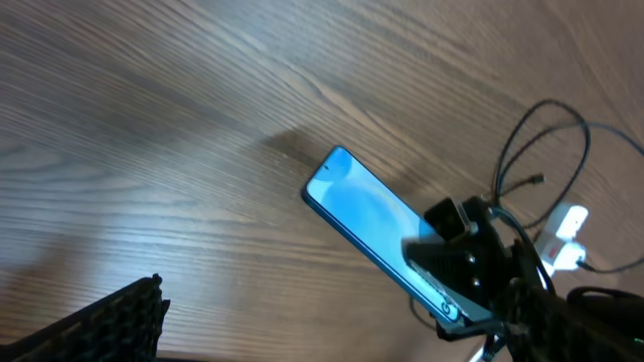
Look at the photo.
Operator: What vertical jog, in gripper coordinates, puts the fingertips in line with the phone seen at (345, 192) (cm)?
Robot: down by 4.6 cm
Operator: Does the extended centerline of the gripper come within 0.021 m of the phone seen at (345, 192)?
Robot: no
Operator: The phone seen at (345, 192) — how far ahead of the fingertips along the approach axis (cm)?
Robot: approx. 15.2 cm
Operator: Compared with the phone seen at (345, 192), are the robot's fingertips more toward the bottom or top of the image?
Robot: bottom
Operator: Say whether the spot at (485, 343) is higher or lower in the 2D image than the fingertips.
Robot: lower
